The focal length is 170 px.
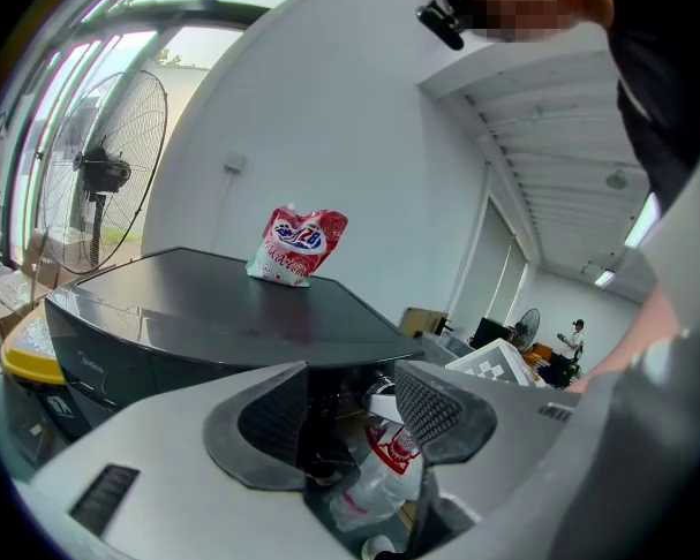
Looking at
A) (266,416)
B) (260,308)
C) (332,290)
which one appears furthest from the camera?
(332,290)

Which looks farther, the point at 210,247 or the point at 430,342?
the point at 430,342

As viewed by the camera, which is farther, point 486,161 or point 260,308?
point 486,161

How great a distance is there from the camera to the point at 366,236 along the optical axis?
101.6cm

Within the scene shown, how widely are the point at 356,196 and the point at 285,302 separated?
805 millimetres

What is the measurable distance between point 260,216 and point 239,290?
59.6 cm

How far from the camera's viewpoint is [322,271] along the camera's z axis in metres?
0.96

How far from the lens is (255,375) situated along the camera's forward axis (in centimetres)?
8.2

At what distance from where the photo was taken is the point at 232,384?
68 millimetres

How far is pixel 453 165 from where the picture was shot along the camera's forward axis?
46.25 inches

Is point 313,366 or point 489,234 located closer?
point 313,366

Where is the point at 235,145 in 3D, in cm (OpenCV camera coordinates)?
(-53.6, -63.1, 60.7)

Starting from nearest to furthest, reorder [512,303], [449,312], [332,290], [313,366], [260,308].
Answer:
[313,366] → [260,308] → [332,290] → [449,312] → [512,303]

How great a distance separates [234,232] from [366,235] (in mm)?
707

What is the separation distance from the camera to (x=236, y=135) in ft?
1.94

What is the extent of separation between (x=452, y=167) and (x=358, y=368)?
5.455 ft

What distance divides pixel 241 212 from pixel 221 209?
0.314 ft

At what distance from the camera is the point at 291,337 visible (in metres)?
0.22

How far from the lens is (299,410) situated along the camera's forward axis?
0.303 feet

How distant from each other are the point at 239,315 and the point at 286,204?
28.43 inches

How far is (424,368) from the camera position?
0.09 meters

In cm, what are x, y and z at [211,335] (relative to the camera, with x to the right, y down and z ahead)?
(-15.6, 6.3, 16.1)

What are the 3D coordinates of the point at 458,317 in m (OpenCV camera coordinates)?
(1.430, 0.496, 2.046)
